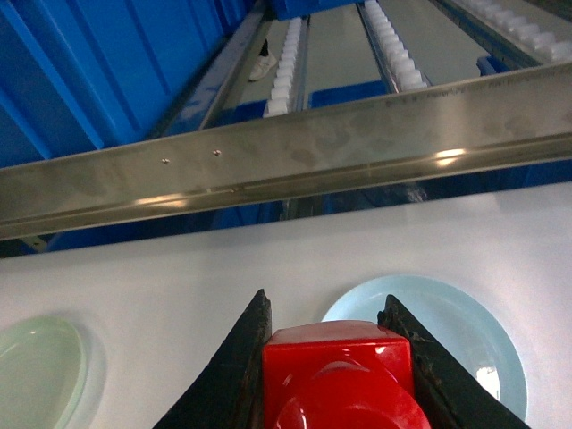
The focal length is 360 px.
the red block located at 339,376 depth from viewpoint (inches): 2.6
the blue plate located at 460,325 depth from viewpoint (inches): 13.4
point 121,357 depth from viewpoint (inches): 15.9
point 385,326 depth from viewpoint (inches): 3.6
